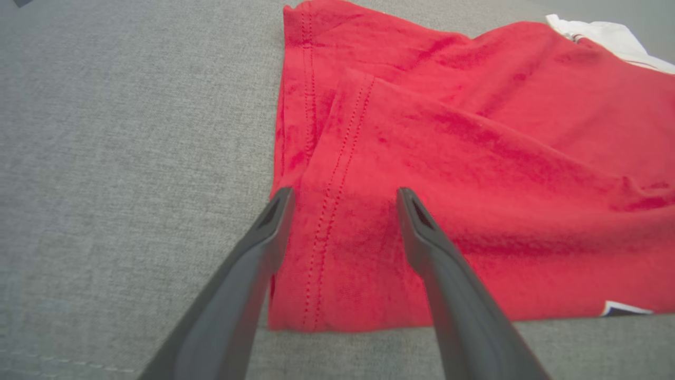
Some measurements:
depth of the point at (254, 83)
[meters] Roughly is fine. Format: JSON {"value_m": 0.15}
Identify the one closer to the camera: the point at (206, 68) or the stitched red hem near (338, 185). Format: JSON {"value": "stitched red hem near (338, 185)"}
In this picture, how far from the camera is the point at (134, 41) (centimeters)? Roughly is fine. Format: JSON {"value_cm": 16}
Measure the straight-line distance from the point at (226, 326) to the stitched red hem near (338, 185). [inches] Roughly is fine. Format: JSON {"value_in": 3}
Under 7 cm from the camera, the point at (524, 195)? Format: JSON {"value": false}
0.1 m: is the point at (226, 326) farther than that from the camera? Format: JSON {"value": false}
